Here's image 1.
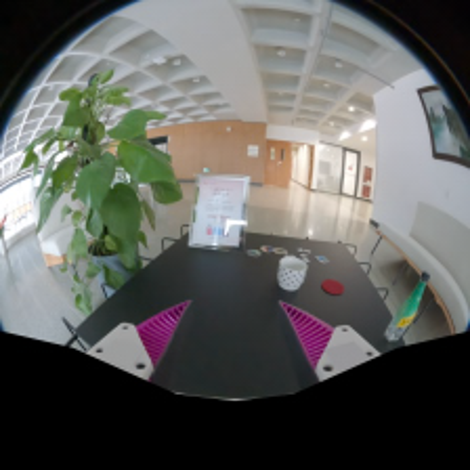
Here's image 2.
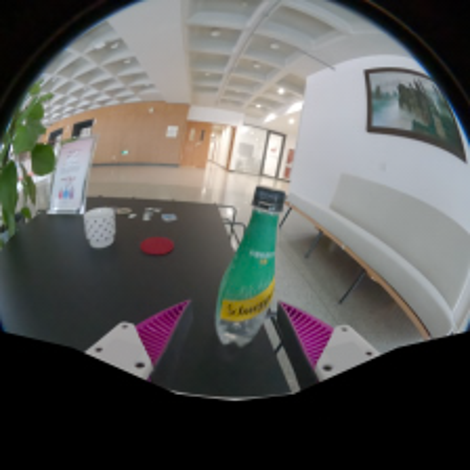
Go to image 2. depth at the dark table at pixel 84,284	252 mm
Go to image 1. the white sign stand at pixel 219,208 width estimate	216 mm
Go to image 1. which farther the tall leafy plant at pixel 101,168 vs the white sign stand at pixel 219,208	The white sign stand
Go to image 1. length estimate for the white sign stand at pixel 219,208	320 mm
